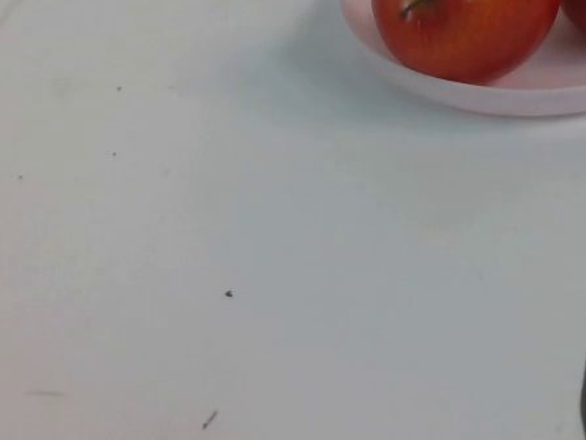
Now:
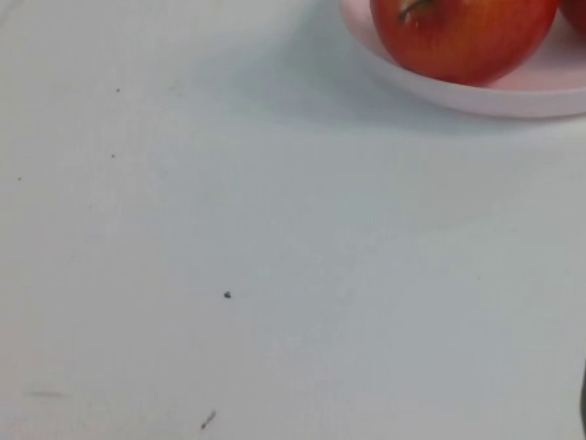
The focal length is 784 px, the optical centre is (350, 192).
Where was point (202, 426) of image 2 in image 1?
[204, 425]
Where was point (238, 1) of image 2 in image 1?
[239, 0]
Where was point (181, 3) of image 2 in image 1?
[182, 1]
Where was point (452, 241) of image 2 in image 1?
[454, 240]
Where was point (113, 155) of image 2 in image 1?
[114, 154]
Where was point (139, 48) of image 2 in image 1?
[140, 47]
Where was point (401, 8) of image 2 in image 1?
[403, 6]
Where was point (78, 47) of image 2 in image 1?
[79, 45]
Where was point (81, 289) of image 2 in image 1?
[82, 288]
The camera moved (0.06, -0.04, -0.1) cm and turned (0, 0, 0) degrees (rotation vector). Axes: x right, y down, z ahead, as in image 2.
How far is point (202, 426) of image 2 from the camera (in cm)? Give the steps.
In image 1: (204, 425)
Lens distortion: small
With the camera's turn undone = (204, 425) rotated by (0, 0, 0) degrees = (204, 425)
Disparity in x = 204 − 202 = 2 px, too small to triangulate
Estimated depth ≈ 25.0 cm
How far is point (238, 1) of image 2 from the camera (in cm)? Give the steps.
In image 1: (239, 0)
Lens distortion: small
With the camera's turn undone = (239, 0) rotated by (0, 0, 0) degrees = (239, 0)
Disparity in x = 239 − 238 = 1 px, too small to triangulate
Estimated depth ≈ 44.8 cm
